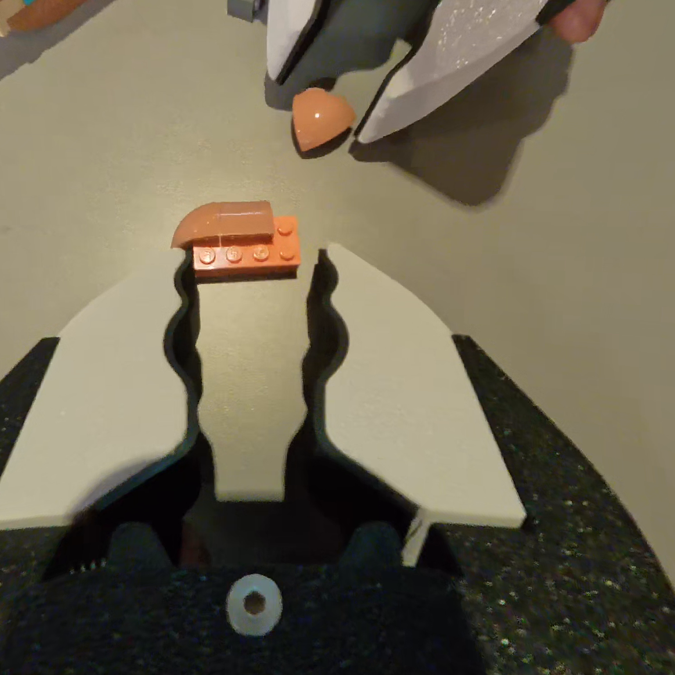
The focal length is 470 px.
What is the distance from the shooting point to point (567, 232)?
17.4cm

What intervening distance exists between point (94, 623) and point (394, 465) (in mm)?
43

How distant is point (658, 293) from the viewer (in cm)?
17.9

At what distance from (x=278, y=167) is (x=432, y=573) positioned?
0.427ft

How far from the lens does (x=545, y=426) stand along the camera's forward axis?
3.27 inches

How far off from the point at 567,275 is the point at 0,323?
0.599ft

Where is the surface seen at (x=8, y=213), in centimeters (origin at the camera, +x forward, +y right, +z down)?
(12.9, -10.4, -3.9)

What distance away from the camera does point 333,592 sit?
0.06 m

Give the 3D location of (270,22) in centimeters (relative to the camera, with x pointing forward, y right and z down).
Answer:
(13.4, -2.1, -9.9)

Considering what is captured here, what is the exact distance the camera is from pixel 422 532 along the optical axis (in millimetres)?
69

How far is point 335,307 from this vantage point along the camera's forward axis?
0.10 meters

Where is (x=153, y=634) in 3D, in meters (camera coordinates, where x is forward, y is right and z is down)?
(0.049, -0.019, 0.030)

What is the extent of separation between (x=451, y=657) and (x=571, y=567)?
0.072 ft

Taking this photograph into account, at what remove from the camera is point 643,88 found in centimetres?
19.1

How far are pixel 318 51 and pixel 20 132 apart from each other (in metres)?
0.11

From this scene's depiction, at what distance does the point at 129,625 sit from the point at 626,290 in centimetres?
17.9

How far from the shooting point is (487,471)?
0.245ft

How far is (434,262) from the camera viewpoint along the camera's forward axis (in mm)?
161
